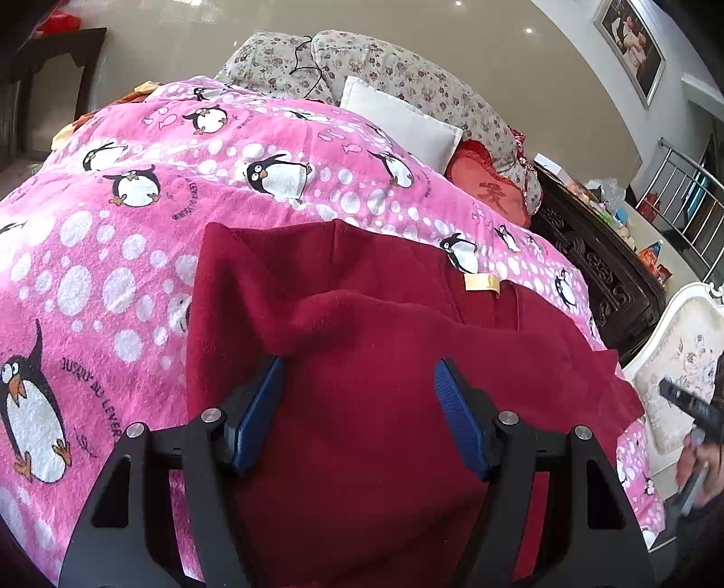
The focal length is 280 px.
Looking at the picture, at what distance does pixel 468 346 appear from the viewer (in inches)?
6.47

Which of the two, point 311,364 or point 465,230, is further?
point 465,230

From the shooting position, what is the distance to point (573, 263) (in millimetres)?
996

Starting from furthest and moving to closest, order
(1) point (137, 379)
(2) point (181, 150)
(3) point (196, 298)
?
1. (2) point (181, 150)
2. (3) point (196, 298)
3. (1) point (137, 379)

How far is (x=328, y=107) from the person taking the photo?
1.064 feet

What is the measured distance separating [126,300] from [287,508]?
0.11 meters

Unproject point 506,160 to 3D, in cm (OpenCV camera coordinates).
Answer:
(60.4, -55.7, 92.6)

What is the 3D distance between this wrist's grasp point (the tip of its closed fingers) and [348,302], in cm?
3.3

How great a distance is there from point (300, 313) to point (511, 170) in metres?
1.18

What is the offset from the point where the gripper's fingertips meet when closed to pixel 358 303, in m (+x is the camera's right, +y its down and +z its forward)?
(0.000, -0.032, 0.009)

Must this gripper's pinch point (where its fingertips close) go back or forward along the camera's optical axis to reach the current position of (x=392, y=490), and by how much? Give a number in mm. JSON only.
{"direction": "back", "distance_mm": 31}

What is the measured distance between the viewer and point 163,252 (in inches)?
4.43

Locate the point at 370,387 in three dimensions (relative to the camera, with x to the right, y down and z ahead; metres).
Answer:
(0.005, 0.042, 0.124)

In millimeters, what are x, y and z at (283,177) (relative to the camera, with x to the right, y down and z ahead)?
(-60, -96, 204)

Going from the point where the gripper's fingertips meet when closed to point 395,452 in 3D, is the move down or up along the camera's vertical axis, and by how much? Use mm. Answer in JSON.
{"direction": "down", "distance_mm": 35}

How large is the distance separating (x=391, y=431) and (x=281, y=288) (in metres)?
0.09

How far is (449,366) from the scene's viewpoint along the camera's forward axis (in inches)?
4.14

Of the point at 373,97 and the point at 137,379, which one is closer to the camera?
the point at 137,379

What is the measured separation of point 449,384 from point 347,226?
130mm

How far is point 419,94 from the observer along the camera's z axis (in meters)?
0.74

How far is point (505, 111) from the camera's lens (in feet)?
3.40

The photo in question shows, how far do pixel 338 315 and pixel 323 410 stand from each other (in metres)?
0.04

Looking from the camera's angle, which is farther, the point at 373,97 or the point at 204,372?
the point at 373,97

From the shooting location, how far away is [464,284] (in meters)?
0.25

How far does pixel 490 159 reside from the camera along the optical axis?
2.933ft

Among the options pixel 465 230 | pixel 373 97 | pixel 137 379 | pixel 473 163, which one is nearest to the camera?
pixel 137 379

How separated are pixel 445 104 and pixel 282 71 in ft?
1.82
